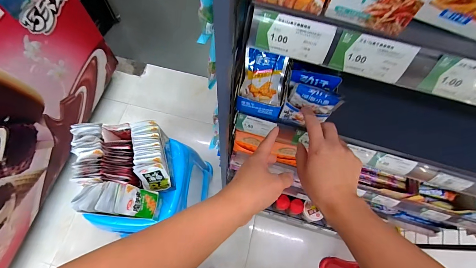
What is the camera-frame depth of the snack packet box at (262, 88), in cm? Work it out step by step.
Edges: (268, 52), (256, 115)
Real size parallel to the image plane ≈ 10.9 cm
Apparent size = √((268 − 256)² + (115 − 52)²) = 64 px
Focal length ≈ 250 px
Distance from the camera = focal length × real size ÷ apparent size = 250 × 10.9 ÷ 64 = 42.6 cm
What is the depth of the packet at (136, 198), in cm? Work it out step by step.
Edges: (116, 197), (157, 206)
Real size parallel to the image plane ≈ 10.8 cm
Apparent size = √((157 − 116)² + (206 − 197)²) = 42 px
Distance from the camera = focal length × real size ÷ apparent size = 250 × 10.8 ÷ 42 = 64.3 cm
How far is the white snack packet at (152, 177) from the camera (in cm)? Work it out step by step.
Edges: (137, 176), (170, 176)
Real size parallel to the image plane ≈ 8.7 cm
Apparent size = 170 − 137 = 33 px
Distance from the camera = focal length × real size ÷ apparent size = 250 × 8.7 ÷ 33 = 65.9 cm
